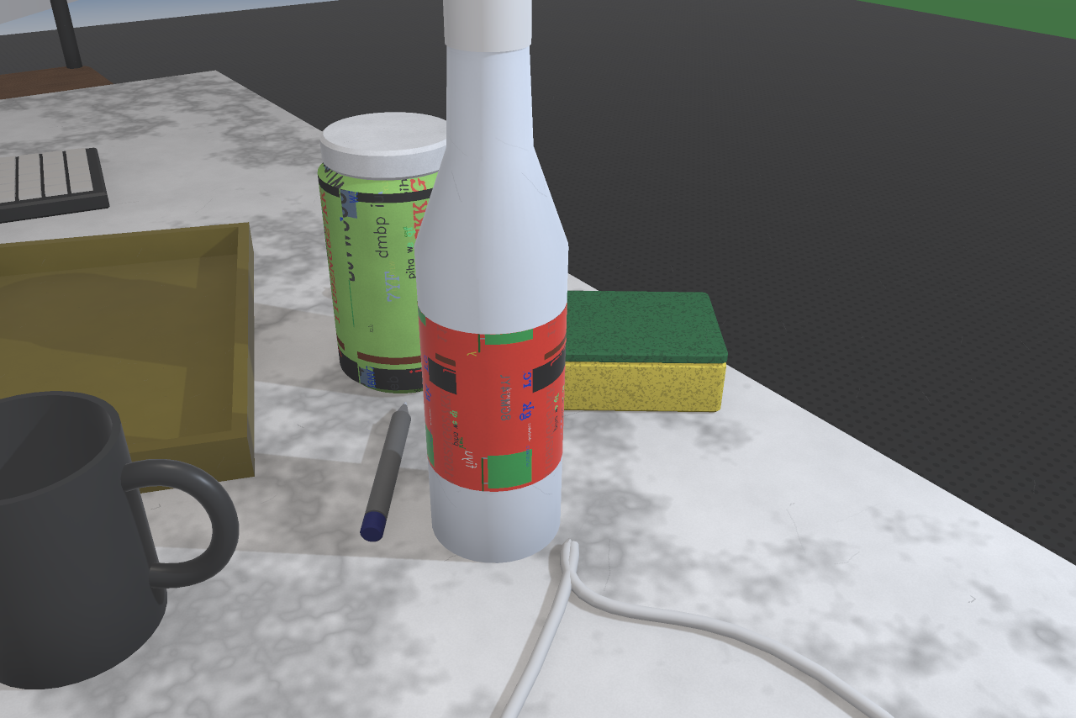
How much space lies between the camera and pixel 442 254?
33.3 cm

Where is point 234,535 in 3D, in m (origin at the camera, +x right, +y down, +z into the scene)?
(-0.117, 0.068, 0.352)

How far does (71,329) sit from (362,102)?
282.0 centimetres

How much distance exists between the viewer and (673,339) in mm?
496

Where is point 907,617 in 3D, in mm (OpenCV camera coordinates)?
(152, 106, 376)

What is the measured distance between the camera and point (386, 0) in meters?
4.98

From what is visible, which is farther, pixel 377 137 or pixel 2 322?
pixel 2 322

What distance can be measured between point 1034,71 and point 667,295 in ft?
12.81

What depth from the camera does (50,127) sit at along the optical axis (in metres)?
0.94

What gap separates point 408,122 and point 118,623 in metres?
0.28

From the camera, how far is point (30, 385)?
1.685ft

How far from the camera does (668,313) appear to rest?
0.52m

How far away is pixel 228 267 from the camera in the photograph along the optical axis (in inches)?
25.52

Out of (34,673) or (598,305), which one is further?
(598,305)

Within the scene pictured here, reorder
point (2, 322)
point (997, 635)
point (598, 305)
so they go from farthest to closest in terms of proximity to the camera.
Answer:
point (2, 322) → point (598, 305) → point (997, 635)

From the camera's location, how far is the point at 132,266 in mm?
649

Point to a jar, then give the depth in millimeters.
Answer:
(377, 239), 461 millimeters

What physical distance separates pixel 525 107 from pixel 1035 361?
171.2 cm
